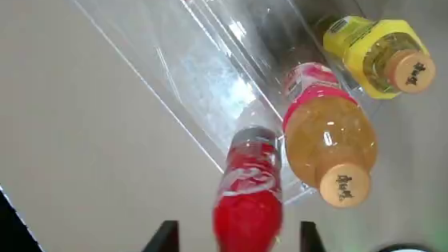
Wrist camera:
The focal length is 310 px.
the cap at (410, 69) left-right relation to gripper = right
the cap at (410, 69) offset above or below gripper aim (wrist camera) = up: 3 in
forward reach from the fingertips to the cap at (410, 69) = 3 in
